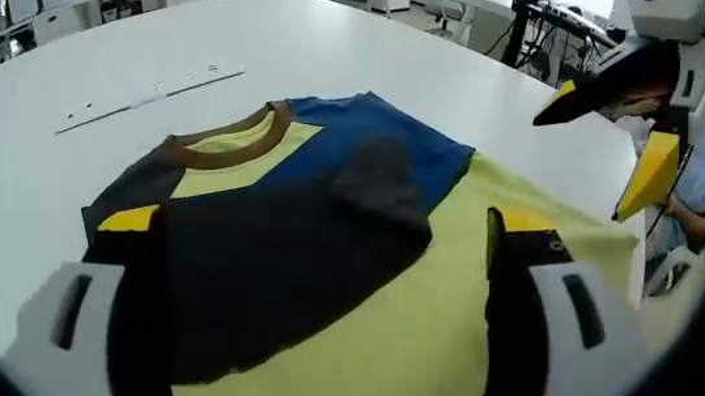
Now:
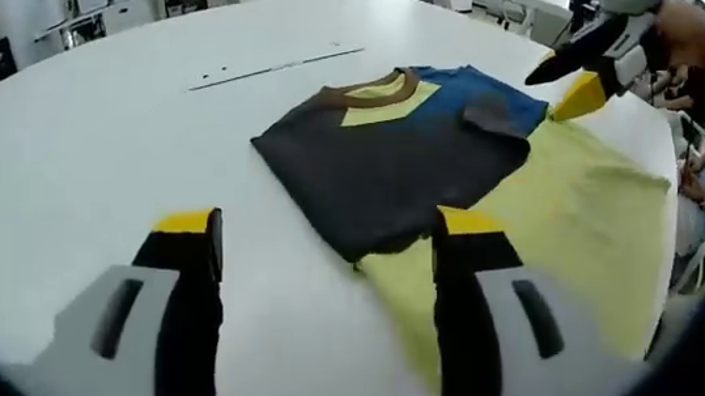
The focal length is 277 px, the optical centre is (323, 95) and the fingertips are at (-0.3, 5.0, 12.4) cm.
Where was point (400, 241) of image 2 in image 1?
[207, 371]
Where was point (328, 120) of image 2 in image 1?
[160, 188]
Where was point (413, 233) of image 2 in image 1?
[225, 364]
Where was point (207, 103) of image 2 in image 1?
[61, 153]
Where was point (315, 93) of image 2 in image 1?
[159, 144]
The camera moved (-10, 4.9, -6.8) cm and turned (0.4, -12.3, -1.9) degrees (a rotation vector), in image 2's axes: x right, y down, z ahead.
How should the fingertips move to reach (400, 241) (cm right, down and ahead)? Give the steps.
In image 1: (207, 371)
Lens distortion: too large to triangulate
Depth by eye ≈ 15.7 cm
Right of the camera ≈ 5.0 cm
Down from the camera ≈ 9.5 cm
From the fingertips = (right, down, depth) − fingertips = (5.0, 9.5, 15.7) − (-0.3, 5.0, 12.4) = (5.3, 4.5, 3.3) cm
Between the fingers? no
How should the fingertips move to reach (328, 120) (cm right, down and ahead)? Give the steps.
In image 1: (160, 188)
Lens distortion: too large to triangulate
Depth by eye ≈ 28.4 cm
Right of the camera = (x − centre x) × depth / focal length = (328 − 323) × 28.4 / 277 = 0.5 cm
Down from the camera = (y − centre y) × depth / focal length = (120 − 95) × 28.4 / 277 = 2.6 cm
From the fingertips = (right, down, depth) − fingertips = (0.5, 2.6, 28.4) − (-0.3, 5.0, 12.4) = (0.8, -2.4, 16.0) cm
Between the fingers? no
